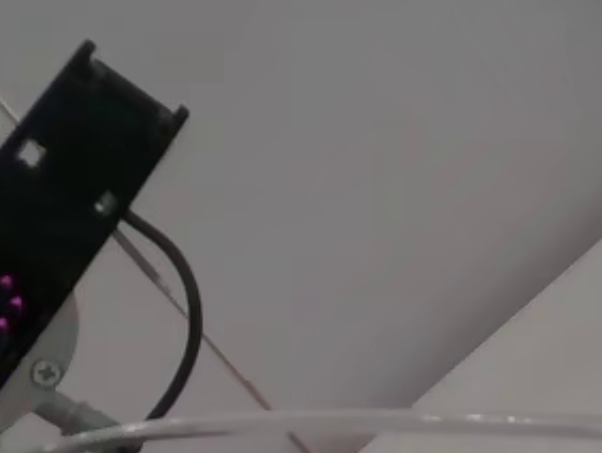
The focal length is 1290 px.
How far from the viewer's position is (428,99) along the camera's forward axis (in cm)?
78.0

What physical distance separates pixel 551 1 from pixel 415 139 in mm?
121

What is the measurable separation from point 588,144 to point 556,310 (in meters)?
0.111

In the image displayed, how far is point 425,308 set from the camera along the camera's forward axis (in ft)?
2.631

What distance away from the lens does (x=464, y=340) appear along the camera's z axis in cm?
81.1

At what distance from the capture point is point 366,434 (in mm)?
808

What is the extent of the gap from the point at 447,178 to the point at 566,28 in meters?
0.119

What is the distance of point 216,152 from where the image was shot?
75.9 centimetres

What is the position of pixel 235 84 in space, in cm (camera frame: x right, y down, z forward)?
(-3.7, -8.2, 75.4)

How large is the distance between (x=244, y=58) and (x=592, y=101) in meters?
0.221

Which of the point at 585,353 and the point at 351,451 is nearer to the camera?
the point at 585,353

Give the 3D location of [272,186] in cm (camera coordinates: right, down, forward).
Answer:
(-1.7, -2.3, 76.9)

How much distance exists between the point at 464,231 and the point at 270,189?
126mm

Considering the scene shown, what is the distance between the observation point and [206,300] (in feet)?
2.536

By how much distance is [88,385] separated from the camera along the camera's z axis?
0.771 m

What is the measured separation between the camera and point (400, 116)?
0.778 m

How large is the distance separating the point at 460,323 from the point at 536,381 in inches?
4.11

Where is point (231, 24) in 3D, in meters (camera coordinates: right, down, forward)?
(-0.039, -0.116, 0.749)

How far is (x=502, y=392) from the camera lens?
732 mm
